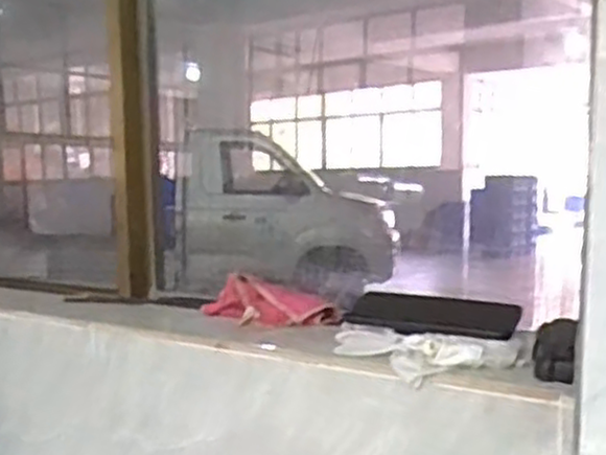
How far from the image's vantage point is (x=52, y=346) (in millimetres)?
1029

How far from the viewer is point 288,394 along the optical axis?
0.804m

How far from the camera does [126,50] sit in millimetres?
1085

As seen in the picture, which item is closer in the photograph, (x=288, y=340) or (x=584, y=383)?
(x=584, y=383)

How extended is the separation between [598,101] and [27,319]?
804 millimetres

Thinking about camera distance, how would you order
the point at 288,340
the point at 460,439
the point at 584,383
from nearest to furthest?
the point at 584,383 < the point at 460,439 < the point at 288,340

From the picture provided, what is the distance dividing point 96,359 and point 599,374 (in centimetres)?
66.2

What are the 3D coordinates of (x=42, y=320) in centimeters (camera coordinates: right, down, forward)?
(-35.5, 12.6, 104.3)

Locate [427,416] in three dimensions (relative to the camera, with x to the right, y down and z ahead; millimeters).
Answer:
(113, 171, 702)

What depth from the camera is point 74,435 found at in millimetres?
1043

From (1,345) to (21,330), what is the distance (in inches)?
3.99

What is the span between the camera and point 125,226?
112.3 cm

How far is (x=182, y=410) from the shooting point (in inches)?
36.06

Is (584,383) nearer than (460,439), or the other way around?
(584,383)

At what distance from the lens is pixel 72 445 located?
3.442 feet

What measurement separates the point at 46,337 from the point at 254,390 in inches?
14.11

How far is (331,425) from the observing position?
0.782 m

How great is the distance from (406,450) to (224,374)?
0.757 ft

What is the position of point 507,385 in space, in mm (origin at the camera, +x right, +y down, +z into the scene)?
(174, 135, 667)

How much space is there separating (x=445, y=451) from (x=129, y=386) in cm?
43.6

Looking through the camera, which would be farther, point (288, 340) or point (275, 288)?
point (275, 288)

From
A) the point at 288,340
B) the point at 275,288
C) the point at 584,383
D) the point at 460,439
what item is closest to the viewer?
the point at 584,383

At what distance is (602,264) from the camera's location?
0.511m
